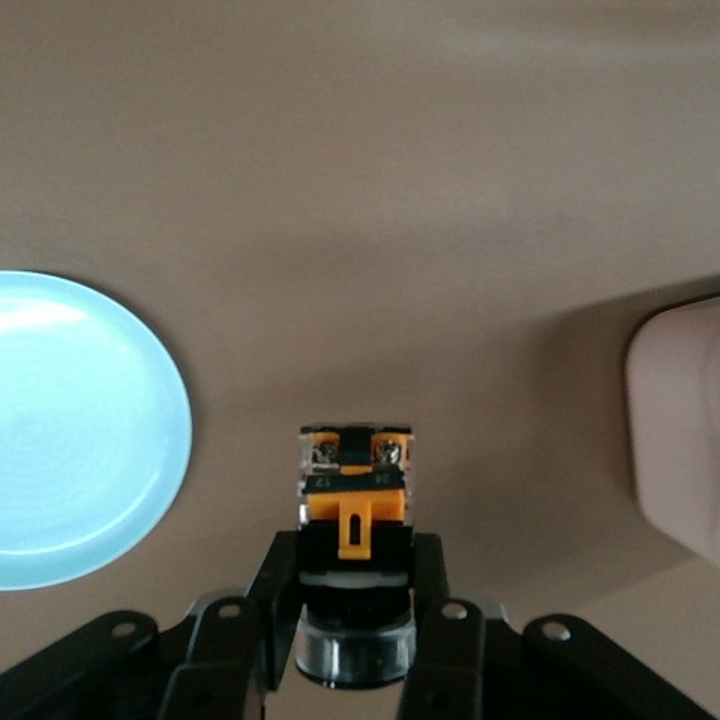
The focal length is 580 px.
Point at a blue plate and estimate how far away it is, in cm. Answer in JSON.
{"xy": [48, 408], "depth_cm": 34.2}
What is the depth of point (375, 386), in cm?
41.7
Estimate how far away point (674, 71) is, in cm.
46.7
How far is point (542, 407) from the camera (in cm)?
46.7
